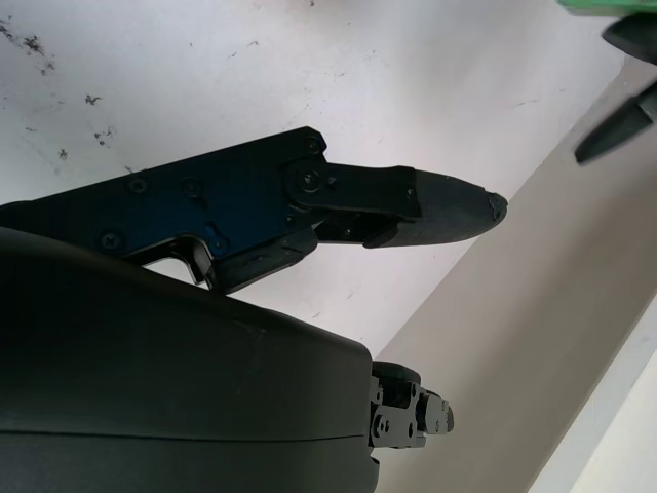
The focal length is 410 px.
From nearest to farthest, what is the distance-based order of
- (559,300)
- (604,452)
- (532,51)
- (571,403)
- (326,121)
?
(326,121) < (532,51) < (604,452) < (571,403) < (559,300)

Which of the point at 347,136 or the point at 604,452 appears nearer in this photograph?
the point at 347,136

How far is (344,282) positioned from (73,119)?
325mm

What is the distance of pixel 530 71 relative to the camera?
0.536 meters

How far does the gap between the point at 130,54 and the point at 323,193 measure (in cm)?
16.8

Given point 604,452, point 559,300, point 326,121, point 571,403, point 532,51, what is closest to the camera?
point 326,121

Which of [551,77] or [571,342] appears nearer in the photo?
[551,77]

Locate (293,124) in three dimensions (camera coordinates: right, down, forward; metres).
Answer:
(-0.032, -0.089, 0.293)

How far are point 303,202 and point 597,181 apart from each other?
0.934 metres

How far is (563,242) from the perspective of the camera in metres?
0.807

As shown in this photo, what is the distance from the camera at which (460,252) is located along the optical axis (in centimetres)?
71.8

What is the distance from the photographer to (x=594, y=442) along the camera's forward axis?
0.582 metres

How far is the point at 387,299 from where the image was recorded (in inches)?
23.20

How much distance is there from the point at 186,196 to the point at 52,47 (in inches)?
6.12

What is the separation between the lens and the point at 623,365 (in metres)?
0.623

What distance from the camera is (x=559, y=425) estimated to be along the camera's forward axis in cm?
65.7

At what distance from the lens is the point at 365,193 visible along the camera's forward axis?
0.095 m

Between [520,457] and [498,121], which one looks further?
[520,457]

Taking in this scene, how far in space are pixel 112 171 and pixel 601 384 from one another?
0.714m

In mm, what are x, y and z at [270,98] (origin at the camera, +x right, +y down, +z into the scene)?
(-44, -99, 268)

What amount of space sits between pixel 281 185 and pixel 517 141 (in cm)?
64.1

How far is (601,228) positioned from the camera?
81.8 centimetres

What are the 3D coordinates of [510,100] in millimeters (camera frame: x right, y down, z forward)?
(232, -197, 537)
